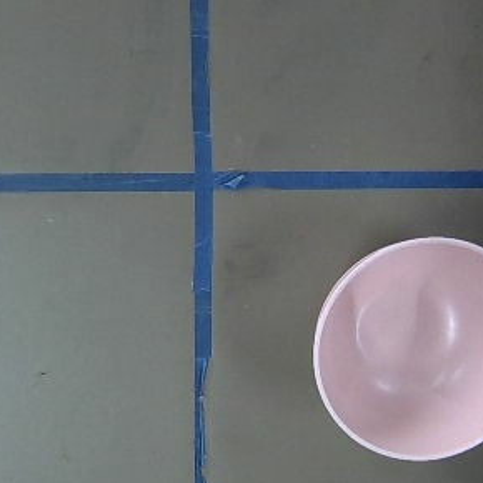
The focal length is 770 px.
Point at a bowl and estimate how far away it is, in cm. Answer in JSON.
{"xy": [425, 342], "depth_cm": 45.1}
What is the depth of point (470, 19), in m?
0.417
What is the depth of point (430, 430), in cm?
42.6
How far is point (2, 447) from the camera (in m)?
0.450
